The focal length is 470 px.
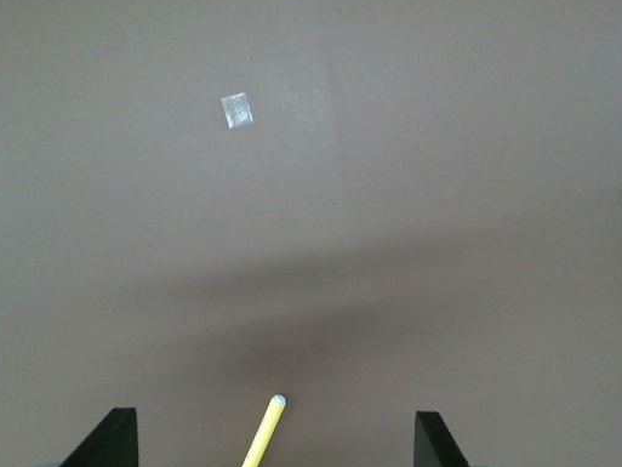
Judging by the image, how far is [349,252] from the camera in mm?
479

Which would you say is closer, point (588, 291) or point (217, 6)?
point (217, 6)

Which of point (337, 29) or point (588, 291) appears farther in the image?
point (588, 291)

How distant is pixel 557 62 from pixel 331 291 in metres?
0.318

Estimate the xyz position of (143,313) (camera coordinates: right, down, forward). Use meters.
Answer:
(-0.171, 0.082, 0.477)

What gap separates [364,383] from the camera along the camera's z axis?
49.8 centimetres

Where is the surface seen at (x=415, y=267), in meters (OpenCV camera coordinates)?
(0.107, 0.035, 0.484)

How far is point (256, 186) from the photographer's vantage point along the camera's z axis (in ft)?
1.530

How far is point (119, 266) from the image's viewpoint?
0.470 metres

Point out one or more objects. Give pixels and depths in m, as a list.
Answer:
- yellow pen (257, 451): 0.492 m

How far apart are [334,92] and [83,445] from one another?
396mm

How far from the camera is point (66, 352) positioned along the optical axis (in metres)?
0.479

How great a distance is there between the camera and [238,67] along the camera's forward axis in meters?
0.451

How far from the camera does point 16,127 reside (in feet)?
1.471

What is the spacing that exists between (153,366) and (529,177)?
43.3 cm

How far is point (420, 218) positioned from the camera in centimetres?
47.8
